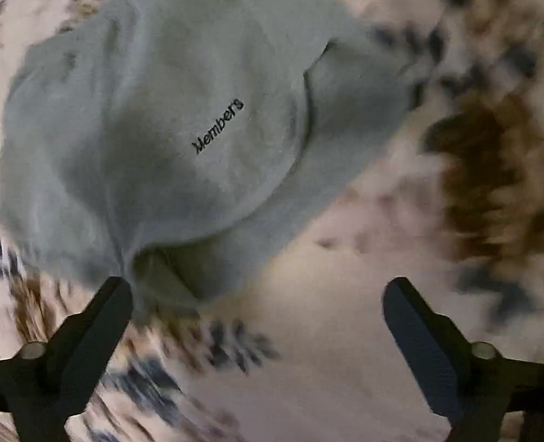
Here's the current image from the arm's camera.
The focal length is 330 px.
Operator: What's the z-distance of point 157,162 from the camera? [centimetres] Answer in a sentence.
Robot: The estimated depth of point 157,162 from the camera is 23.6 cm.
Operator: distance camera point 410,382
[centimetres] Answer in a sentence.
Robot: The camera is separated from point 410,382 by 22.2 cm.
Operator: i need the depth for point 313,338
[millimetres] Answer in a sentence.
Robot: From the lens, point 313,338 is about 237 mm away.
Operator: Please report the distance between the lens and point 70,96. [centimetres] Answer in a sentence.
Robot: The estimated depth of point 70,96 from the camera is 25.9 cm.
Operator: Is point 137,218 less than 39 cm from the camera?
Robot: yes
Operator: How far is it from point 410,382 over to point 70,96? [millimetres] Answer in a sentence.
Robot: The segment joining point 410,382 and point 70,96 has a length of 384 mm.
